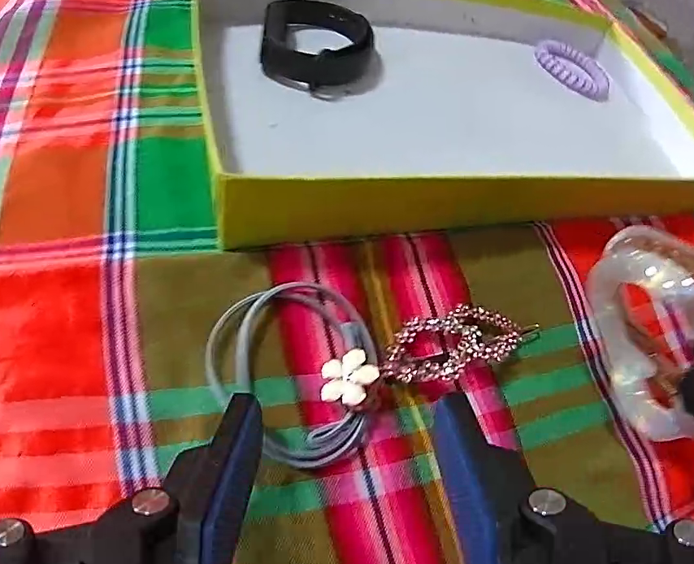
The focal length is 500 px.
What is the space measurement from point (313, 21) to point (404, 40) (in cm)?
5.0

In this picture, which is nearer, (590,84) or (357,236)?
(357,236)

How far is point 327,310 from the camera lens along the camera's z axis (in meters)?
0.15

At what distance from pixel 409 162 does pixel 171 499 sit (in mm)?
158

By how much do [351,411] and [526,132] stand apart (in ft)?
0.55

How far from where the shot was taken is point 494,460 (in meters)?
0.09

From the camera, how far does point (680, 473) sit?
5.85 inches

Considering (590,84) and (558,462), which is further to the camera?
(590,84)

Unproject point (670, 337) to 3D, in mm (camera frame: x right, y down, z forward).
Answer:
(142, 25, 186)

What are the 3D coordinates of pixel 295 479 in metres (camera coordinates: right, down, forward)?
(-0.014, 0.054, 0.128)

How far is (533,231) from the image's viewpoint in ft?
0.63

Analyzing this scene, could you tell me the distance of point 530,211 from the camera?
0.18 meters

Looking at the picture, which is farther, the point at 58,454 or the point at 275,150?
the point at 275,150

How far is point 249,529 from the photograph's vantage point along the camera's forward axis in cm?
11.7

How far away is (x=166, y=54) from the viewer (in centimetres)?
20.5

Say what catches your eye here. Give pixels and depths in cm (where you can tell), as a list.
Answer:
- purple coil hair tie (574,70)
- rhinestone clip (456,344): 16.0 cm
- black band (318,48)
- yellow-sided box (435,204): 16.6 cm
- white flower (350,379): 14.4 cm

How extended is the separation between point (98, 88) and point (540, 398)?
21.2 centimetres

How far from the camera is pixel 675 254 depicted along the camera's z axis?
128mm
